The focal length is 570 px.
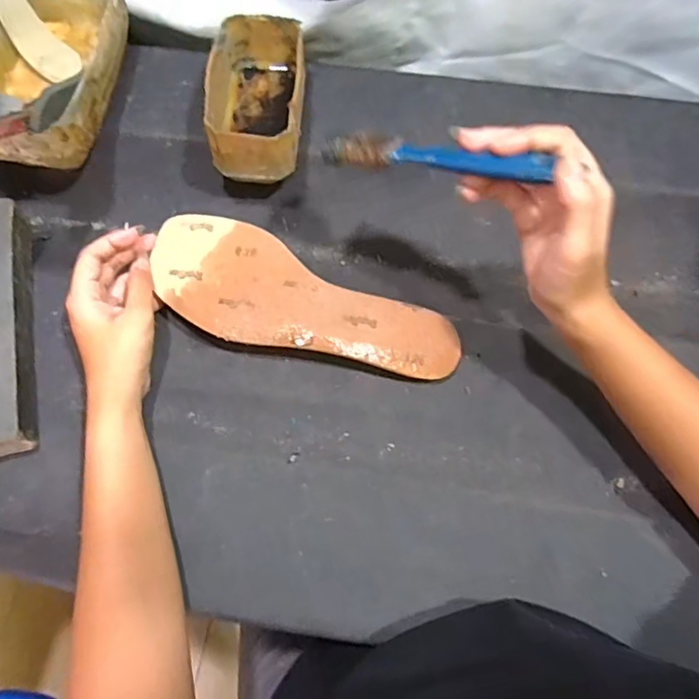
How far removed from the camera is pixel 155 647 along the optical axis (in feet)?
1.077

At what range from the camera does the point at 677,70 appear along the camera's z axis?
718mm

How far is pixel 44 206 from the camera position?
50.0 centimetres

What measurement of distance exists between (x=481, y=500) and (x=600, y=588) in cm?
8.8

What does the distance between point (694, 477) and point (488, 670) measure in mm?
175

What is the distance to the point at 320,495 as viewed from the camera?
0.409m

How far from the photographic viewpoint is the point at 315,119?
0.490 meters

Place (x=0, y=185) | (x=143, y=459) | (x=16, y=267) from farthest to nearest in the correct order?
1. (x=0, y=185)
2. (x=16, y=267)
3. (x=143, y=459)

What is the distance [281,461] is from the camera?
41.4 cm

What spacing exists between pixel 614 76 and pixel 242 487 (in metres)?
0.714

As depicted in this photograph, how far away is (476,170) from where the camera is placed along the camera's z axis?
32.7 centimetres

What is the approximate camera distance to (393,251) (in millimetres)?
498

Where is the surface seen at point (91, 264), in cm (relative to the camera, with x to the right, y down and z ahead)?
(-18.4, -6.0, 38.7)

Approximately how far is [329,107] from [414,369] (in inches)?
9.92

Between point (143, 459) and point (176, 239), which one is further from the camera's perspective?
point (176, 239)

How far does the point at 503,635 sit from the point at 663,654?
0.153m

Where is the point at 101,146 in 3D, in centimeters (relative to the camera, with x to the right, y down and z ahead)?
(-22.5, -18.3, 48.2)

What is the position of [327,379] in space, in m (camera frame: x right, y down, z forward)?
(-0.018, 0.022, 0.431)

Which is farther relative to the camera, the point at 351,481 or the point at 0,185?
the point at 0,185

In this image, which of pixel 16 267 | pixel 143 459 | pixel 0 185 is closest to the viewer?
pixel 143 459

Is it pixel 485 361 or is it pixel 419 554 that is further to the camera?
pixel 485 361

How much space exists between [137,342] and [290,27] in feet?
0.956

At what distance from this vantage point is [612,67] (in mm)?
740
